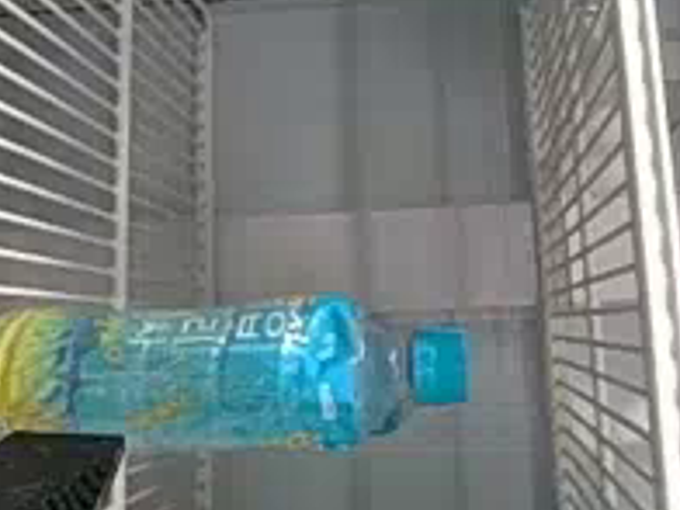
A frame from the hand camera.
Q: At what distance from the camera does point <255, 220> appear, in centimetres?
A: around 64 cm
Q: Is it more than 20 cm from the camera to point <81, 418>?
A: yes
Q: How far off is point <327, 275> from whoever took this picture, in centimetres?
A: around 63 cm
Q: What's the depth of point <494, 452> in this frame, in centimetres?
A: around 60 cm
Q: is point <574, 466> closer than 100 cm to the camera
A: yes
